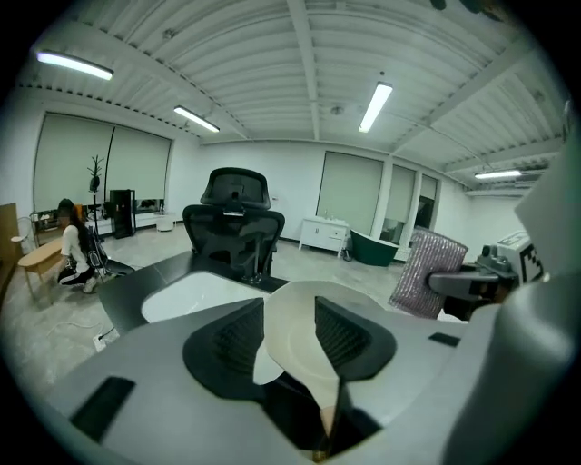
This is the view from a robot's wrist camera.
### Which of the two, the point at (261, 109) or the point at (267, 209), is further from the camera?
point at (261, 109)

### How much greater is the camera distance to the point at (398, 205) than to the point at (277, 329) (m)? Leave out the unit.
2.89

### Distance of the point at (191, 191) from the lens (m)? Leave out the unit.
3.88

